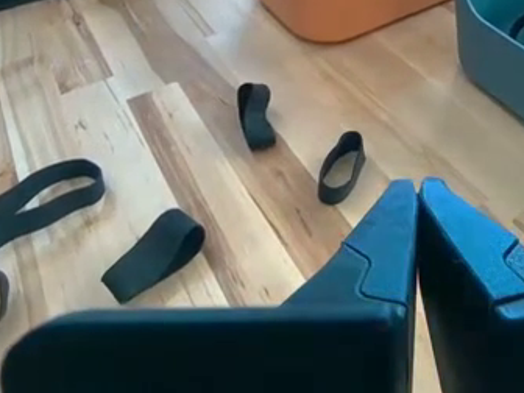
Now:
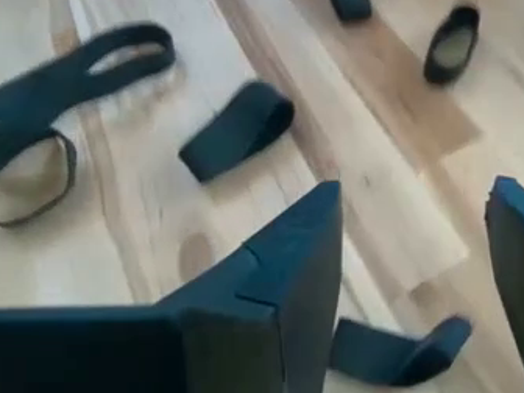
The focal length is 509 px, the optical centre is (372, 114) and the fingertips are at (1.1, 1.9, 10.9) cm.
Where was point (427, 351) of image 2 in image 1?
out of view
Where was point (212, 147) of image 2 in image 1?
[132, 270]
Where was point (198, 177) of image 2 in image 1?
[118, 298]
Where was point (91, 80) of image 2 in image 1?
[27, 214]
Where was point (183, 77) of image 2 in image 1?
[111, 206]
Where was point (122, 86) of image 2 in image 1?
[56, 218]
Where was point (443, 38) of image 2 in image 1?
[333, 162]
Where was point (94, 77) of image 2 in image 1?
[30, 211]
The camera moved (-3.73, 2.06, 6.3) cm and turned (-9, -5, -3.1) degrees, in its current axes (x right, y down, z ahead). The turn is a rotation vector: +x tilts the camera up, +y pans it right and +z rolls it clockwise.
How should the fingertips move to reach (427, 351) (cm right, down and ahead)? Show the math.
In image 1: out of view, so can't triangulate
Depth by eye ≈ 20.0 cm
Right of the camera = (x − centre x) × depth / focal length = (427 − 372) × 20.0 / 509 = 2.2 cm
Down from the camera = (y − centre y) × depth / focal length = (351 − 114) × 20.0 / 509 = 9.3 cm
Offset = (right, down, depth) − fingertips = (2.2, 9.3, 20.0) − (1.1, 1.9, 10.9) = (1.1, 7.4, 9.1) cm
Between the fingers? no
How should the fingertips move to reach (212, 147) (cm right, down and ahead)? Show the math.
In image 1: (132, 270)
Lens distortion: small, but the shift is too small to rely on once the turn is undone
Depth by eye ≈ 24.6 cm
Right of the camera = (x − centre x) × depth / focal length = (212 − 372) × 24.6 / 509 = -7.7 cm
Down from the camera = (y − centre y) × depth / focal length = (147 − 114) × 24.6 / 509 = 1.6 cm
Offset = (right, down, depth) − fingertips = (-7.7, 1.6, 24.6) − (1.1, 1.9, 10.9) = (-8.8, -0.3, 13.7) cm
Between the fingers? no
